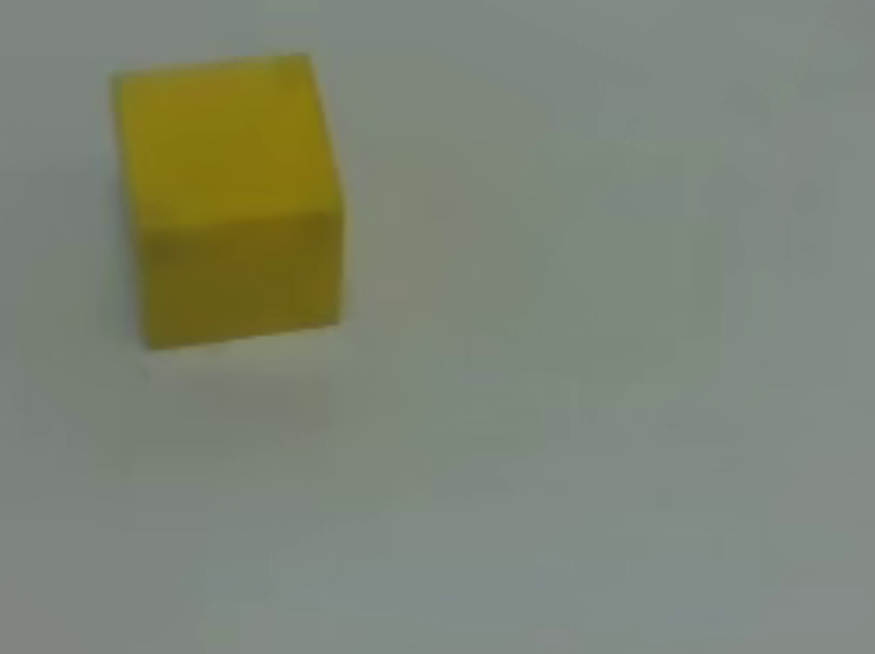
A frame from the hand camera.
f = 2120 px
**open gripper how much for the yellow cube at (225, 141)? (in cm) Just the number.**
3.9

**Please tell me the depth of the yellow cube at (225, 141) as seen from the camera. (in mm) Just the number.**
409

